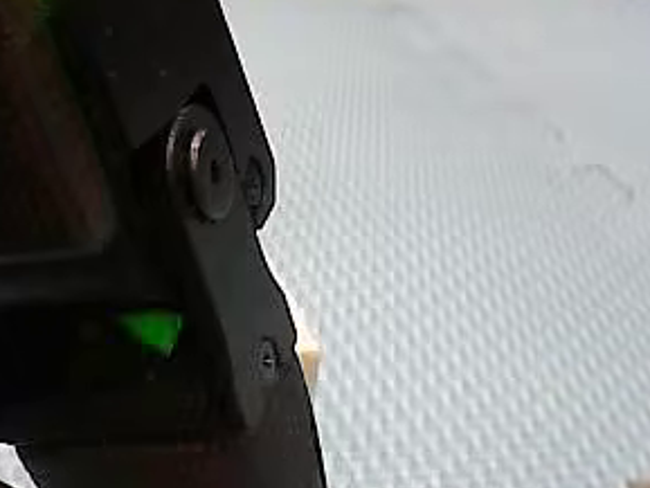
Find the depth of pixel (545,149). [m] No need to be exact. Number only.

0.41

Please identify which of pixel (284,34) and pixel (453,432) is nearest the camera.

pixel (453,432)

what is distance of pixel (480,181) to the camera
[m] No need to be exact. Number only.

0.38

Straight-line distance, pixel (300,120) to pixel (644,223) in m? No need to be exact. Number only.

0.10

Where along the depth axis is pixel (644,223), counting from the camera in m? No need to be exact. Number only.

0.36

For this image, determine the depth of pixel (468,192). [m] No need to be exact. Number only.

0.37

